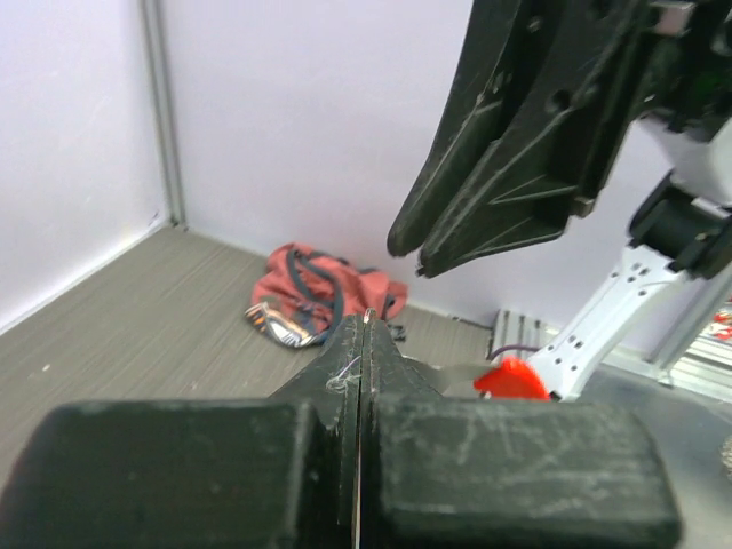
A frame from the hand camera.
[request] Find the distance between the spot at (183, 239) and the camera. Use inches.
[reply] 36.3 in.
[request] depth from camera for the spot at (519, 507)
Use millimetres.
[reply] 30 mm.
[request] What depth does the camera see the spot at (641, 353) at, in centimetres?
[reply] 80.5 cm.
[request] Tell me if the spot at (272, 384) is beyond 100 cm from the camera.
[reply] No.
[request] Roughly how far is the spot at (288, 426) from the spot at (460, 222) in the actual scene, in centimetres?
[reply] 14.0 cm.
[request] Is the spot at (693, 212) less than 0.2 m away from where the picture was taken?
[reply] No.
